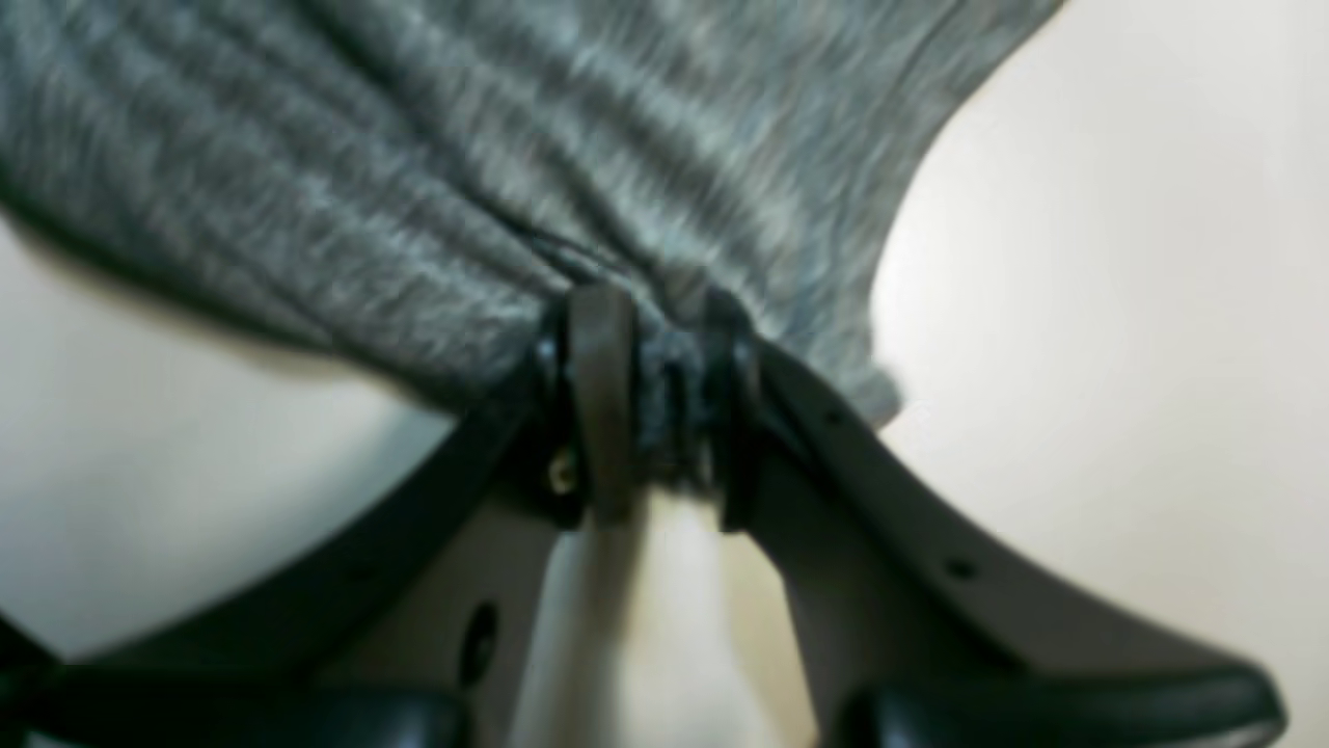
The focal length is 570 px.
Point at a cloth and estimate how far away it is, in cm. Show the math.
Pixel: (417, 155)
Endpoints: (21, 210), (896, 210)
Apparent size = 896 - 21 = 875 px
Physical size ≈ 16.4 cm
Distance from the camera = focal length · physical size / apparent size = 570 · 16.4 / 875 = 10.7 cm
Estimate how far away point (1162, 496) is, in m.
0.15
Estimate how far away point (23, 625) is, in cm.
10.0
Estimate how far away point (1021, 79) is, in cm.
14.7
